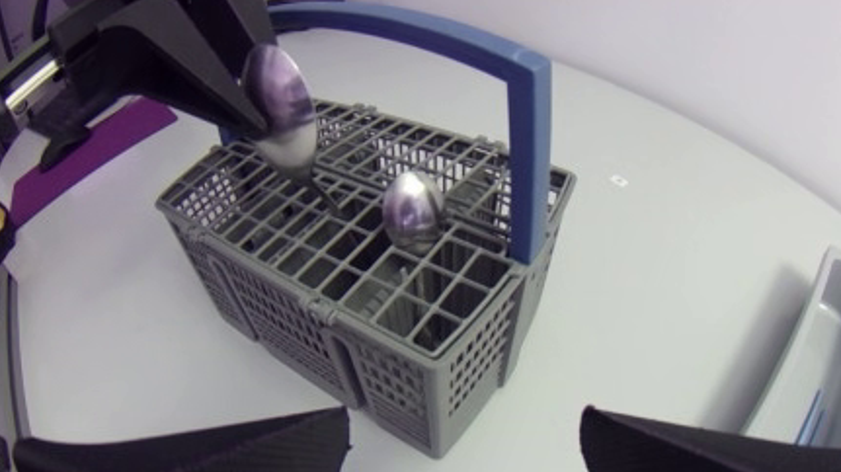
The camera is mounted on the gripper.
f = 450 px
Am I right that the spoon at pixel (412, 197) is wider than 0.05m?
Nope
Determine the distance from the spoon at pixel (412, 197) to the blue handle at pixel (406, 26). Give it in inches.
3.4in
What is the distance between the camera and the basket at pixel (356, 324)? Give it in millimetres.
179mm
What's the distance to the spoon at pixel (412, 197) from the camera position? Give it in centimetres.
20.8cm
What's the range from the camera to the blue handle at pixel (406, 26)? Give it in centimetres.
14.0cm
